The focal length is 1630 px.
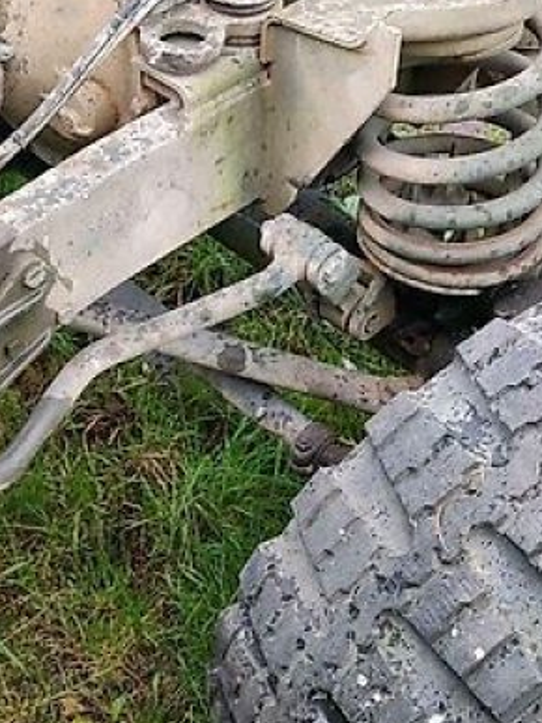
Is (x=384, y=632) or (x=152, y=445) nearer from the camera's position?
(x=384, y=632)

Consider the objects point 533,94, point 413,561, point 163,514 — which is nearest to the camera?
point 413,561

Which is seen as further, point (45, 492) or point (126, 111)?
point (45, 492)

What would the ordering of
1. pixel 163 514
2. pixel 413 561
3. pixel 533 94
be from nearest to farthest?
pixel 413 561 → pixel 533 94 → pixel 163 514

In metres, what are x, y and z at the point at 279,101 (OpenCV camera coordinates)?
(0.01, -0.42, 2.61)

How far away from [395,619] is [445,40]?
2.98 feet

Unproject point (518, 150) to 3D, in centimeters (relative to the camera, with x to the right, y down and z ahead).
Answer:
(40, -34, 264)

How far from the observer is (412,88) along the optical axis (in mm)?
2777

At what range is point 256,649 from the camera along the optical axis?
2.37 m

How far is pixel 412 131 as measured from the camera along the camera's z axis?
352cm

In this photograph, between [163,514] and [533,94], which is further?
[163,514]

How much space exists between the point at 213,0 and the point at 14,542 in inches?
47.5

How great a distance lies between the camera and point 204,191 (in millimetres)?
2581

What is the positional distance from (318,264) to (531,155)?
1.29 ft

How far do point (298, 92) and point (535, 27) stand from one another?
0.46 meters

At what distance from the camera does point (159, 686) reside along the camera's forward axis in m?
2.98

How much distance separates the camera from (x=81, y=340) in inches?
144

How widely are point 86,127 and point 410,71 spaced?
1.85 ft

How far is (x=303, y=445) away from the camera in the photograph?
9.52 ft

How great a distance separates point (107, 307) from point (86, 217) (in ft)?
2.83

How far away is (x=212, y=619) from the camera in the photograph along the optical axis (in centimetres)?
309

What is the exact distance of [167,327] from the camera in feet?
8.29

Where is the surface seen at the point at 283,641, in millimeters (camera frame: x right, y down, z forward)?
(15, 390, 2325)
